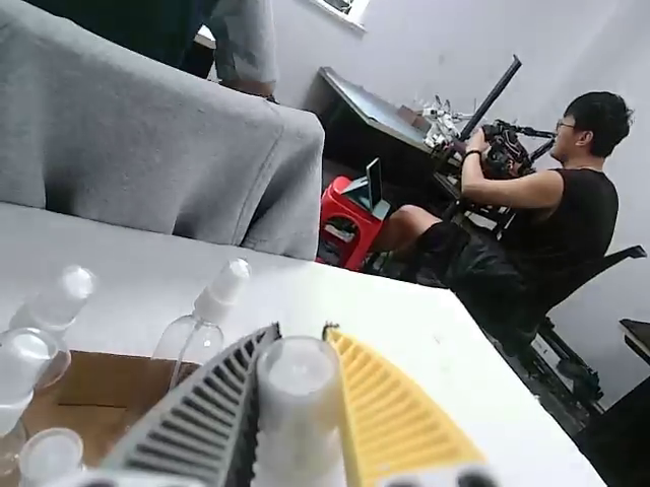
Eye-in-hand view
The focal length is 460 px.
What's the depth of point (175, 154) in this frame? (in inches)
About 17.0in.
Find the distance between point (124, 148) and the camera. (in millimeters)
About 417mm.
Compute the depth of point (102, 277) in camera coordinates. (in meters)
About 0.414m.
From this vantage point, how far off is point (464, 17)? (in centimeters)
About 243.2cm.
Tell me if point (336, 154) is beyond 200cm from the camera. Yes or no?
Yes.
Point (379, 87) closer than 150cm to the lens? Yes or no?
No.
